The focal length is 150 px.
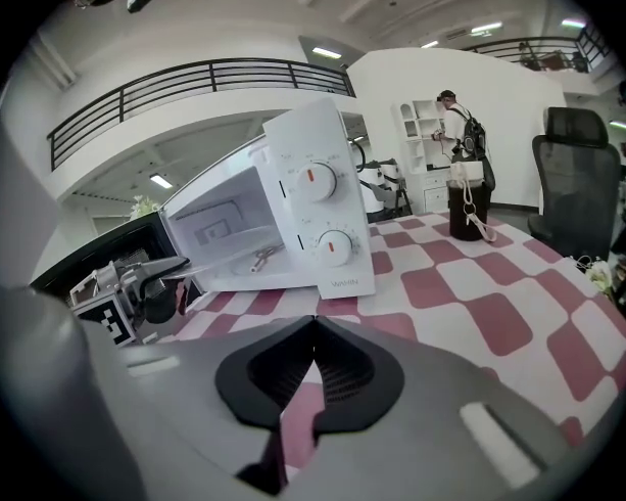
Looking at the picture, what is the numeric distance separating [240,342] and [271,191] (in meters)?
0.176

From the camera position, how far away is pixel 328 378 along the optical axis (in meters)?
0.088

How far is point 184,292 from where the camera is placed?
6.93 inches

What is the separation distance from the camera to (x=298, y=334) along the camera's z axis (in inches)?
3.44

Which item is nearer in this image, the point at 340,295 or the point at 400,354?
the point at 400,354

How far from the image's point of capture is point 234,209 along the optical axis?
483 mm

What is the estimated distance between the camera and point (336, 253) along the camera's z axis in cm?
16.0

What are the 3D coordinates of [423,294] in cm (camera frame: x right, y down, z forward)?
(14.8, 6.1, 17.7)

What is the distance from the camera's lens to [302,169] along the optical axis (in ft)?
0.420

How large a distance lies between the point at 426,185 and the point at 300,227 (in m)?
2.364

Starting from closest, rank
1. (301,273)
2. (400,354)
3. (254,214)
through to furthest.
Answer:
(400,354) → (301,273) → (254,214)

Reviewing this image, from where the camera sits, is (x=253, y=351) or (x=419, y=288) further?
(x=419, y=288)

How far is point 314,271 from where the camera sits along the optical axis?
19.7 centimetres

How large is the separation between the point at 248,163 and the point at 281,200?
6.9 centimetres

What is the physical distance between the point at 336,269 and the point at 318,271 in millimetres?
24

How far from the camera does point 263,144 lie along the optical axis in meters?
0.164

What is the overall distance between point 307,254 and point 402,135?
263.1 centimetres

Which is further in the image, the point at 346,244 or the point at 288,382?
the point at 346,244

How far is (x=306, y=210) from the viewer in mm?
162

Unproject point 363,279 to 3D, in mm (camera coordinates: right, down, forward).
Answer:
(63, 37, 187)

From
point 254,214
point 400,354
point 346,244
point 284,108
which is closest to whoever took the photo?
point 400,354

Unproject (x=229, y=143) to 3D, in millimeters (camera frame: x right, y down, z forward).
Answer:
(-1387, -1731, 2033)

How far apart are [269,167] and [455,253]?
33.3 cm
